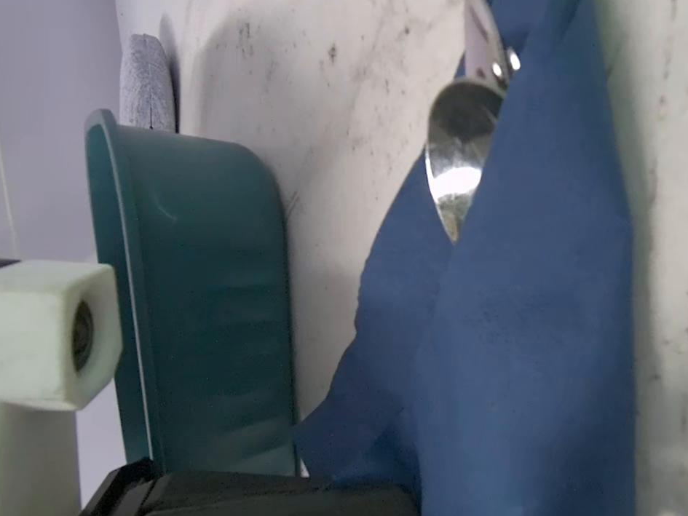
Prompt: Which one is closer up, pixel (415, 485) or pixel (226, 26)? Reply in plain English.
Response: Pixel (415, 485) sits closer.

Prompt: Tell me the distance from the viewpoint to pixel (199, 346). Reply in plain English.
Response: The camera is 22.2 cm from pixel (199, 346).

Prompt: In this image, is pixel (472, 292) over 14 cm away from the camera? Answer yes or no.
Response: no

Prompt: Is pixel (584, 36) nearer the camera than pixel (292, 65) is? Answer yes or no.
Response: yes

Prompt: How far from the camera would you say pixel (372, 345) is? Reply in plain English.
Response: Somewhere near 16.7 cm.

Prompt: What is the direct line distance between pixel (226, 26) and pixel (292, 65)? Reply in plain English.
Response: Roughly 9.2 cm.

